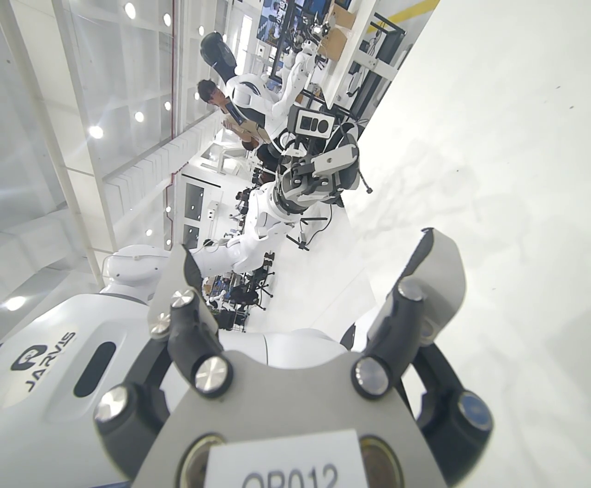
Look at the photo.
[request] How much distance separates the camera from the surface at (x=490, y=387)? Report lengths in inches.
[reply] It's 6.5 inches away.
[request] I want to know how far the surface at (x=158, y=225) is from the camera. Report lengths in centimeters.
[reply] I'd estimate 547.8 centimeters.
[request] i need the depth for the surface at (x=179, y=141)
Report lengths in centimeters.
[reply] The camera is 488.9 centimeters from the surface at (x=179, y=141).
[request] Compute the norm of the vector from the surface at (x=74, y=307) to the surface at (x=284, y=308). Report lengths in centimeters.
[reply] Approximately 305.5 centimeters.
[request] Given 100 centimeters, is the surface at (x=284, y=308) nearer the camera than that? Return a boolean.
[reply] false
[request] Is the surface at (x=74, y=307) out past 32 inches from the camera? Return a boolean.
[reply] false
